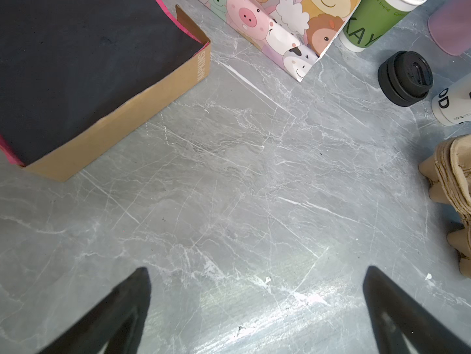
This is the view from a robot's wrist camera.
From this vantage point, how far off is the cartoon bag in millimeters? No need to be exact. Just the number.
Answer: 264
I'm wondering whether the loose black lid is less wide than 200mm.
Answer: yep
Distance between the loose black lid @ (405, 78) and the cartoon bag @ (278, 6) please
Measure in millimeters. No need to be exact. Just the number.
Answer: 244
